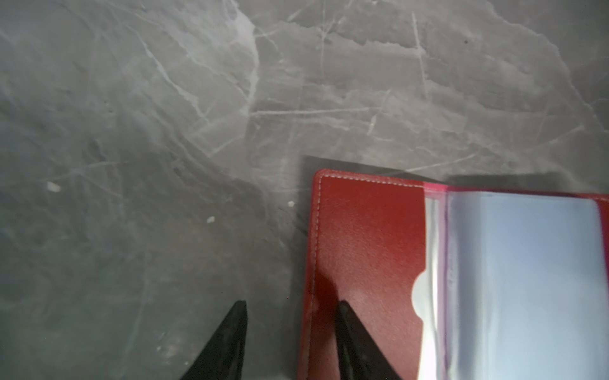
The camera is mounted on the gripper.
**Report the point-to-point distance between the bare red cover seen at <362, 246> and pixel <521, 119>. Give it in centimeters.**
approximately 13.4 centimetres

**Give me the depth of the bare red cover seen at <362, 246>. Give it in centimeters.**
approximately 9.8 centimetres

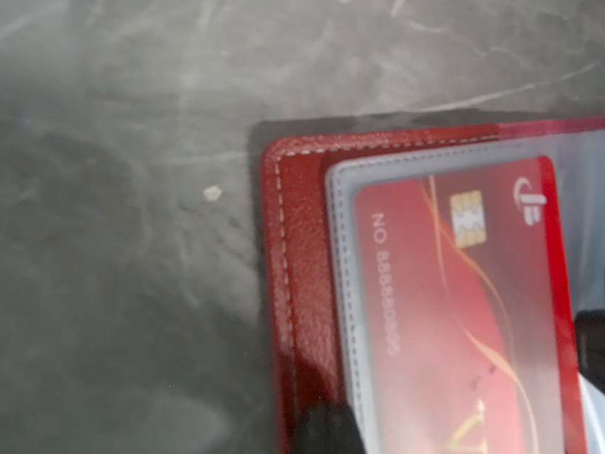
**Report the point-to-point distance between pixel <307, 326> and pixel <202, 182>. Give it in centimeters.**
approximately 3.3 centimetres

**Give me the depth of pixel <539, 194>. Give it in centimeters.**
approximately 11.3 centimetres

